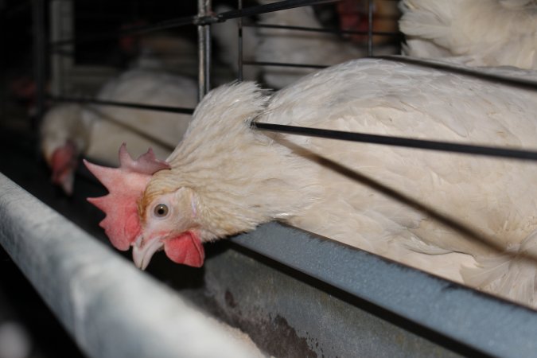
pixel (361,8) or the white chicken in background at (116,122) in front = white chicken in background at (116,122)
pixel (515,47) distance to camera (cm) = 69.6
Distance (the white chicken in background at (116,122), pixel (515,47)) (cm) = 51.5
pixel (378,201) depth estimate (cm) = 55.9
